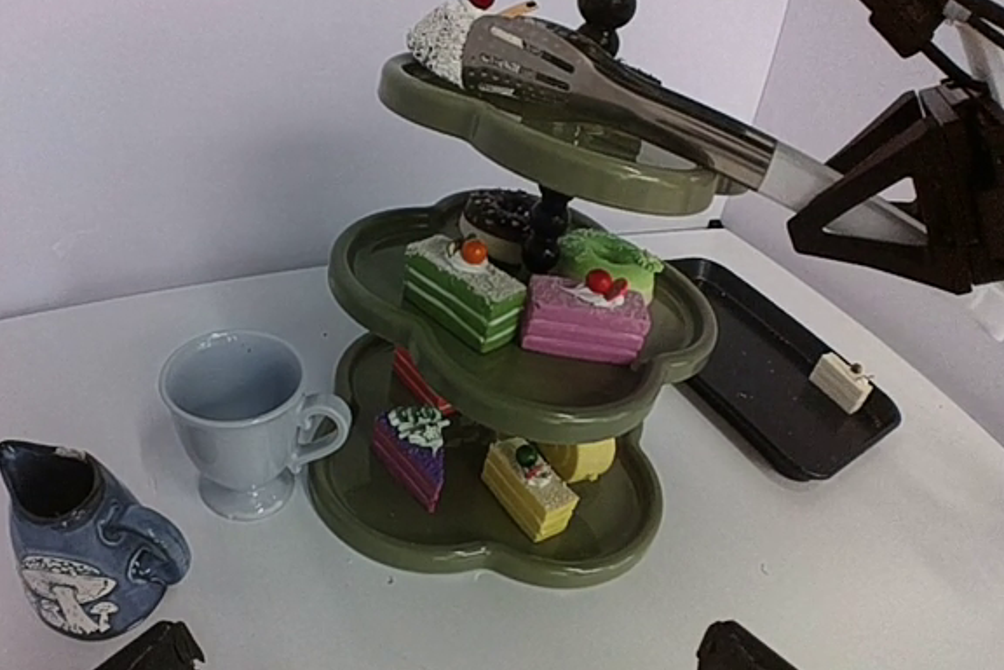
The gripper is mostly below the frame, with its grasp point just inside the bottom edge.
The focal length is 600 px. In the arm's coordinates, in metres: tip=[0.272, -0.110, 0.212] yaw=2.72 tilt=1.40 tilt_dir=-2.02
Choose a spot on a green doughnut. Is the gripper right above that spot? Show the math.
Green doughnut: pixel (590, 250)
Spot straight below the gripper: below the picture
Gap right in the picture ≈ 0.096 m
Gap up in the picture ≈ 0.285 m
Picture right, in the arm's axes = (cos(yaw), sin(yaw)) = (cos(2.72), sin(2.72)) = (-0.912, 0.409)
Picture up, in the arm's axes = (-sin(yaw), cos(yaw)) = (-0.409, -0.912)
Move = gap right · picture right + gap up · picture up = 0.096 · (-0.912, 0.409) + 0.285 · (-0.409, -0.912) = (-0.204, -0.221) m
New position = tip + move = (0.272, -0.110) + (-0.204, -0.221) = (0.068, -0.331) m
Length of the move = √((-0.204)² + (-0.221)²) = 0.301 m
Lined up (within 0.02 m)? 0.301 ≥ 0.02, so no
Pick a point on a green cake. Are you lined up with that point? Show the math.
Green cake: pixel (473, 299)
Spot straight below the gripper: below the picture
Gap right in the picture ≈ 0.020 m
Gap up in the picture ≈ 0.213 m
Picture right, in the arm's axes = (cos(yaw), sin(yaw)) = (cos(2.72), sin(2.72)) = (-0.912, 0.409)
Picture up, in the arm's axes = (-sin(yaw), cos(yaw)) = (-0.409, -0.912)
Move = gap right · picture right + gap up · picture up = 0.020 · (-0.912, 0.409) + 0.213 · (-0.409, -0.912) = (-0.105, -0.186) m
New position = tip + move = (0.272, -0.110) + (-0.105, -0.186) = (0.167, -0.296) m
Length of the move = √((-0.105)² + (-0.186)²) = 0.214 m
Lined up (within 0.02 m)? 0.214 ≥ 0.02, so no
